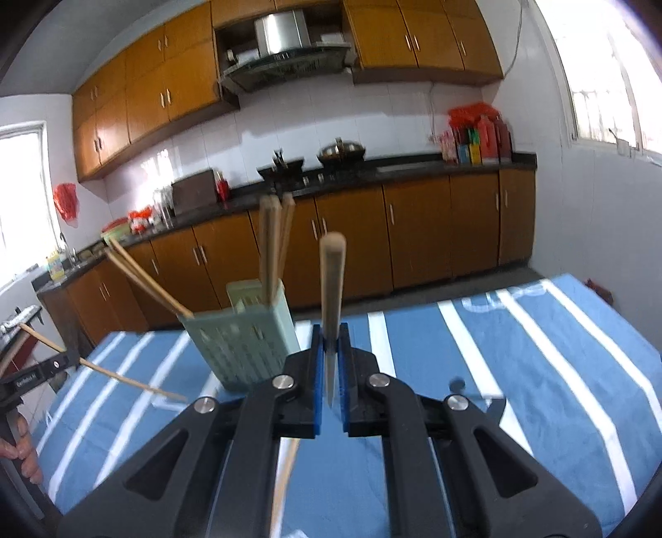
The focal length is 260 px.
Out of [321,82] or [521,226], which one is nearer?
[521,226]

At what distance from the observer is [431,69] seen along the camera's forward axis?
1.201m

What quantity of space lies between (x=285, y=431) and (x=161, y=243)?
1.709 m

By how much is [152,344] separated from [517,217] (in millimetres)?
1980

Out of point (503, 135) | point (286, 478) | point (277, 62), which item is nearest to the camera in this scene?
point (286, 478)

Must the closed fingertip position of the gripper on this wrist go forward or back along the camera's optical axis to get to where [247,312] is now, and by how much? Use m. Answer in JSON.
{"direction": "forward", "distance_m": 0.126}

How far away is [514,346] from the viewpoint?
29.3 centimetres

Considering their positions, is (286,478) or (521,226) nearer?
(286,478)

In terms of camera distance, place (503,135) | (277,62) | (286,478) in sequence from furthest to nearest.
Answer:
(503,135)
(277,62)
(286,478)

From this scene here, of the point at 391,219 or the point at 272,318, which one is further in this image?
the point at 391,219

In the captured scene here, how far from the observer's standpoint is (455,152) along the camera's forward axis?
1608 millimetres

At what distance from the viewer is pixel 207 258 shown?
1434mm

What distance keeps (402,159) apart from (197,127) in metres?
1.633

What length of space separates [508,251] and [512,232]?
141 millimetres

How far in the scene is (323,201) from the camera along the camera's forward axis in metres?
1.331

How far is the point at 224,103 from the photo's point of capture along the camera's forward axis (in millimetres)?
1322

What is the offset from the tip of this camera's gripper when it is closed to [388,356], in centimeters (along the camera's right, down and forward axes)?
(8.4, 8.8, 21.9)

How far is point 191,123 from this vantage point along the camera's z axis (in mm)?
1470

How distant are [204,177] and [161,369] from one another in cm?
174.6

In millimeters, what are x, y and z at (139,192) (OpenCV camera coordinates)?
(-1737, -704, 1761)

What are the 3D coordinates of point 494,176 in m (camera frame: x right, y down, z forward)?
(1.018, -0.580, 1.259)

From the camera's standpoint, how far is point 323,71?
143.0 cm

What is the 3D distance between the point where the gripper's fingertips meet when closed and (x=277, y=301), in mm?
147

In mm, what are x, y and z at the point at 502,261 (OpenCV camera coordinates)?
(1217, -60, 1496)

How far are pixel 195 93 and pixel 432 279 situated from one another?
78.25 inches

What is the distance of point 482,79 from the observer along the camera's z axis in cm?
127.0

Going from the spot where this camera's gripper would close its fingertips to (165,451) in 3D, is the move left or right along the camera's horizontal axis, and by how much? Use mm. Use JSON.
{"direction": "left", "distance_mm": 46}
